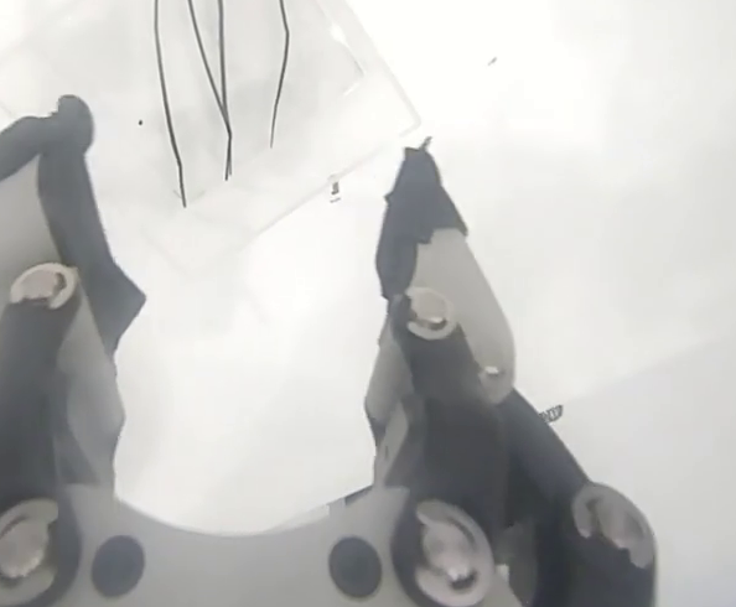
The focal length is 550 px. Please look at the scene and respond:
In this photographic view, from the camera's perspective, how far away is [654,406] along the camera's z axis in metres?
1.850

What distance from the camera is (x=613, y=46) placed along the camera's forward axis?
0.226 meters

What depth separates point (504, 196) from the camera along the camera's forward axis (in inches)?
10.21

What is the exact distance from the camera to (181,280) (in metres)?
0.233

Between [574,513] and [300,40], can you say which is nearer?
[574,513]

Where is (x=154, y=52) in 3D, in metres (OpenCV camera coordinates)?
(-0.073, -0.086, 0.165)

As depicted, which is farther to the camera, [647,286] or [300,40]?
[647,286]

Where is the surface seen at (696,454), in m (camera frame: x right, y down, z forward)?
(0.937, 0.395, 2.087)

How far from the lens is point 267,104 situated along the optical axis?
0.192 m

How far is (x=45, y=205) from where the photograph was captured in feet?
0.295

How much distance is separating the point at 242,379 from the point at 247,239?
0.085 meters

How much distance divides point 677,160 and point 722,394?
183.8 centimetres

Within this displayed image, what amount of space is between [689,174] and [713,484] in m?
2.254

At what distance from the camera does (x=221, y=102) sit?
7.30 inches

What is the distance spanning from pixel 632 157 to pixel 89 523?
266 mm

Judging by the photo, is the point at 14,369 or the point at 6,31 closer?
the point at 14,369

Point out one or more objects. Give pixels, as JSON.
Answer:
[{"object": "clear flat tray", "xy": [336, 22]}]

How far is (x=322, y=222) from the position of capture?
23.7 cm
